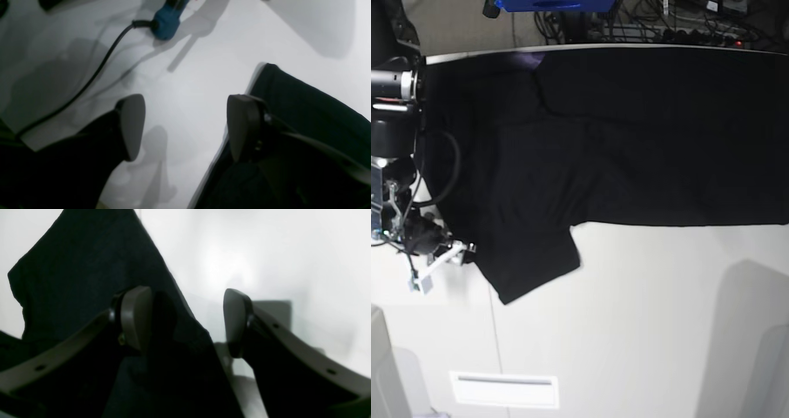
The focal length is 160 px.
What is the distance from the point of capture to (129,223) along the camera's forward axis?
0.498ft

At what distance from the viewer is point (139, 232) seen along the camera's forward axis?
0.149m
